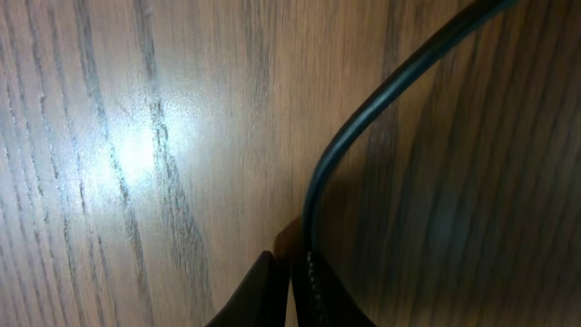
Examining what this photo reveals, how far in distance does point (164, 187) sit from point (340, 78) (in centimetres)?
6.4

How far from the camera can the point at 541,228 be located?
0.095 meters

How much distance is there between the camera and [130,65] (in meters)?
0.084

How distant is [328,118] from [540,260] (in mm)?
87

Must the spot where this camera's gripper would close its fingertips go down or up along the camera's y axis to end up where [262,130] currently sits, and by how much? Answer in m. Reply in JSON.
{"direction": "up", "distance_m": 0.044}

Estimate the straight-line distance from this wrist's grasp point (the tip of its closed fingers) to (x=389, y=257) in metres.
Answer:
0.034

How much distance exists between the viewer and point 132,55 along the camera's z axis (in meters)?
0.084

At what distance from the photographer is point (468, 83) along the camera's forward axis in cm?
8.3

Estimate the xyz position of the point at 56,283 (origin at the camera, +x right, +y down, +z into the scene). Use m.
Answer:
(-0.084, 0.043, 0.104)

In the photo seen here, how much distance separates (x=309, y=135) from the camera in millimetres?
90

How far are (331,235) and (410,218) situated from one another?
26mm

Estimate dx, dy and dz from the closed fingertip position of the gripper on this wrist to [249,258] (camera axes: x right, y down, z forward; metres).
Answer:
(-0.014, -0.001, 0.006)

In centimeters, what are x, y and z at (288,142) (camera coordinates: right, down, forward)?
(-0.1, -0.7, 9.0)

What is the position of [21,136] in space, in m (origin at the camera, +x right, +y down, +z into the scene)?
(-0.084, -0.008, 0.090)

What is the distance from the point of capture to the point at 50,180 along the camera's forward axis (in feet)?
0.308

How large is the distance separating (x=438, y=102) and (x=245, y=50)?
0.188 feet

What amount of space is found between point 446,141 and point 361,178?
0.089 ft

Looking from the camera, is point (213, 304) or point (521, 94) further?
point (213, 304)

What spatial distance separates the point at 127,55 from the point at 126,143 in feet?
0.085

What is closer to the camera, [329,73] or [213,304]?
[329,73]

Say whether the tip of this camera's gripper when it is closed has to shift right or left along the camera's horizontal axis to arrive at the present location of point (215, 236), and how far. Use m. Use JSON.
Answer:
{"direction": "left", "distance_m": 0.025}

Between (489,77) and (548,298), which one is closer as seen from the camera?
(489,77)

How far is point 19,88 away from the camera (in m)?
0.086

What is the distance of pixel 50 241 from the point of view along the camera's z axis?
0.327 ft

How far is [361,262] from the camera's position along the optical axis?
9.9 centimetres
